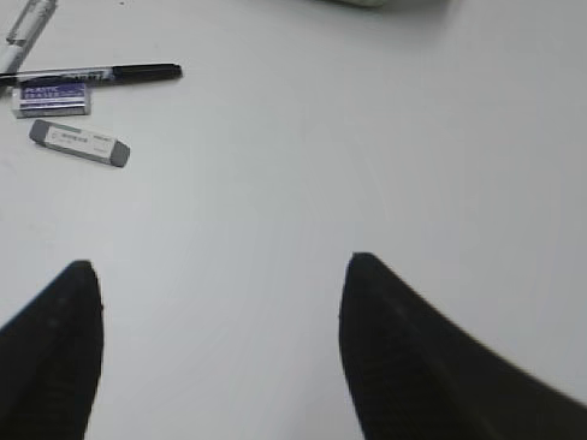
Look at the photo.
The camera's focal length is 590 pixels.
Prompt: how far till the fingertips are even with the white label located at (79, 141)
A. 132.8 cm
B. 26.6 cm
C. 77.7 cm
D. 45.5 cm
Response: B

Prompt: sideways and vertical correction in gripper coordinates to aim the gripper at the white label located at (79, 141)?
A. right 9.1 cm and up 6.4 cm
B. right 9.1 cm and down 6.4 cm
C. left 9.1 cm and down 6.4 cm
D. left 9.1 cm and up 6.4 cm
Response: C

